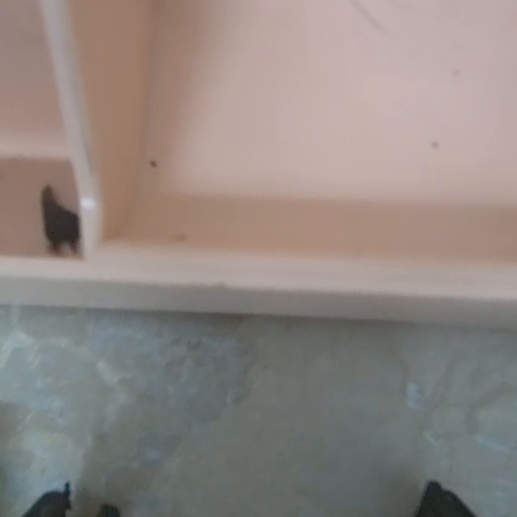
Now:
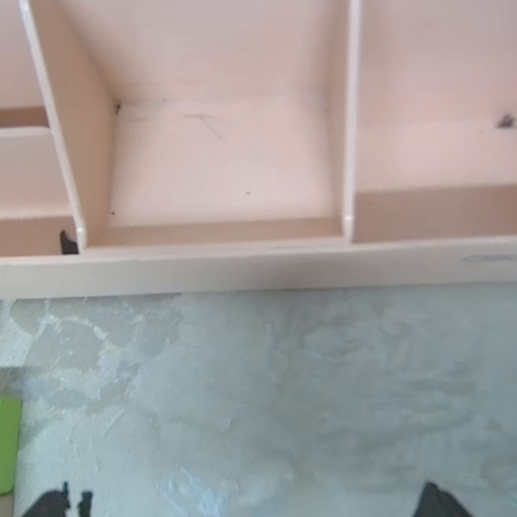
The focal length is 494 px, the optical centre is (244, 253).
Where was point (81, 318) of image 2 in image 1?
[76, 344]
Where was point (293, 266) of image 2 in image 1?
out of view
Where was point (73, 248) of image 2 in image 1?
[70, 233]
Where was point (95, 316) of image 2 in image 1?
[101, 342]
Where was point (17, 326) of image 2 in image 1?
out of view
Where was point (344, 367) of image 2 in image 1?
out of view
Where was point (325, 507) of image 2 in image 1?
out of view
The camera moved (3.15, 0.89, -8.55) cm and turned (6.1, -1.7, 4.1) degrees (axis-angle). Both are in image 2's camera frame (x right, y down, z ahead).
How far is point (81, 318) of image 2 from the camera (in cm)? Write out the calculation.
Same point in image 1: (76, 344)
Lens distortion: small, but non-square pixels can throw off triangulation
Depth by eye ≈ 19.2 cm
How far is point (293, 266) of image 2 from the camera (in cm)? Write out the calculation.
Same point in image 1: out of view, so can't triangulate
Depth by eye ≈ 15.8 cm
